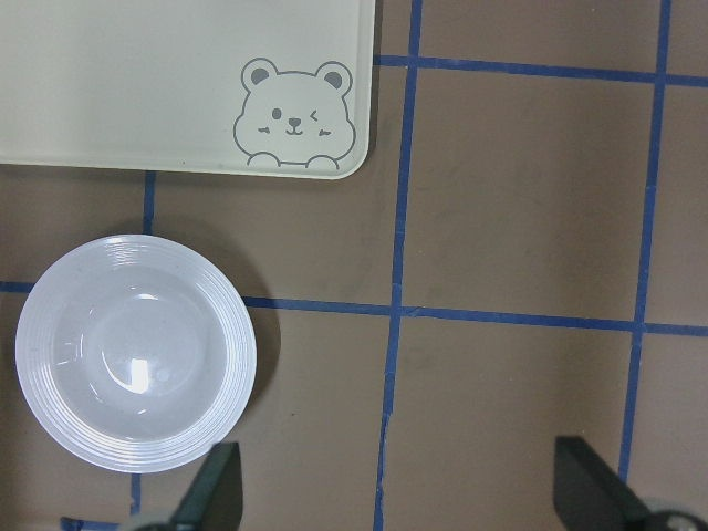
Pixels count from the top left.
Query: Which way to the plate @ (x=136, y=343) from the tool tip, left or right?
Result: left
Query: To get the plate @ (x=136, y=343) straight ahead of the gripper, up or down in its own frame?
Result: down
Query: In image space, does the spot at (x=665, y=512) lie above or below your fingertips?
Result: below
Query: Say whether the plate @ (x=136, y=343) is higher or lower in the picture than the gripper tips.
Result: higher
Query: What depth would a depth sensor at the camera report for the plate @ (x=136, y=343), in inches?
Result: 19.7 inches
